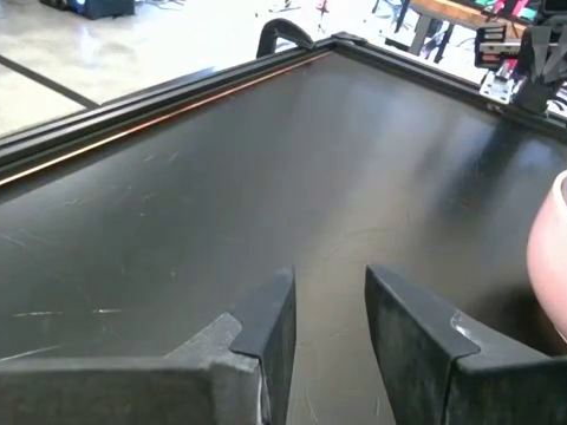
The distance from the camera to the surface at (188,109) is 41.1 cm.
Comparing the surface at (555,138) and the surface at (13,23), the more distant object is the surface at (13,23).
In camera coordinates, the surface at (204,278) has a depth of 23.6 cm.
The camera sees the surface at (328,276) at a depth of 25.8 cm.
The image puts the surface at (119,406) at a depth of 3.7 cm.
The surface at (552,281) has a depth from the camera of 23.3 cm.
